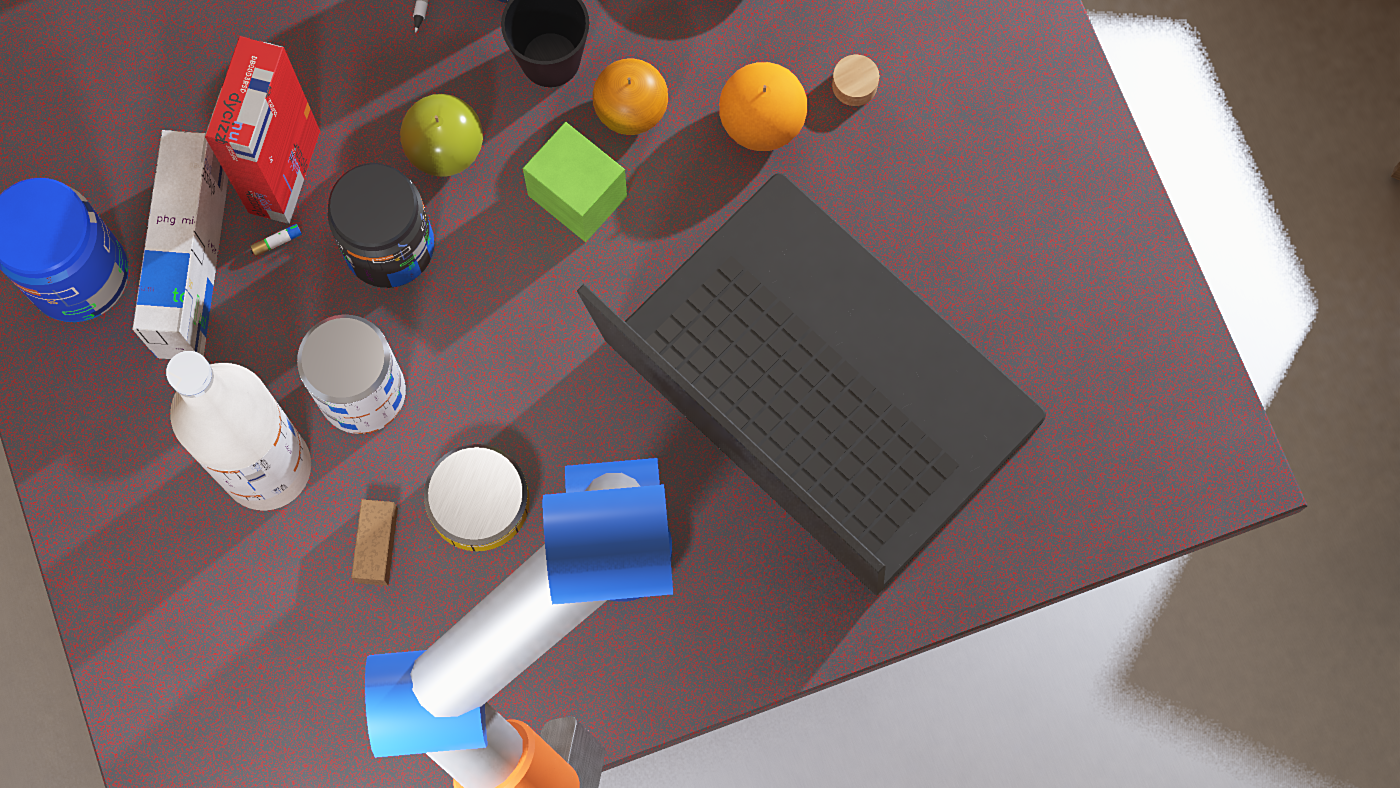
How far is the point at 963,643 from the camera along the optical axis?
2.625 m

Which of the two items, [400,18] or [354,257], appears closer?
[354,257]

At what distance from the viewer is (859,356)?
6.156 ft

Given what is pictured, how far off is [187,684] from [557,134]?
0.546 metres

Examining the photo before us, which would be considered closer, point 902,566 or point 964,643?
point 902,566

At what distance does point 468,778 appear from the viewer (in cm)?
139.9

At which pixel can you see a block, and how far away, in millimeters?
(575, 181), 1855 millimeters

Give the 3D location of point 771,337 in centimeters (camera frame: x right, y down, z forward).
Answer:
(6.0, -4.8, 188.0)

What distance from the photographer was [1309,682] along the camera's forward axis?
2.616 metres

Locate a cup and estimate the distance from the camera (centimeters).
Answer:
[546, 38], 195.7 centimeters

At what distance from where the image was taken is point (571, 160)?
185.9cm

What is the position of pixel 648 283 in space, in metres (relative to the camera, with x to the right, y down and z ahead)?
(-0.044, -0.095, 1.904)

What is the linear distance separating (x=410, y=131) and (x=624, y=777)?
98.3 cm

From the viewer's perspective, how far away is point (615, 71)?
6.211ft

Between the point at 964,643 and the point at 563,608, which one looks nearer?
the point at 563,608

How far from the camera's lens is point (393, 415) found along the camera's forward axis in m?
1.860

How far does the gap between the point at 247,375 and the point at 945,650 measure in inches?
46.46

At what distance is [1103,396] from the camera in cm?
188.1

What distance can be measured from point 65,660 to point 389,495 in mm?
929
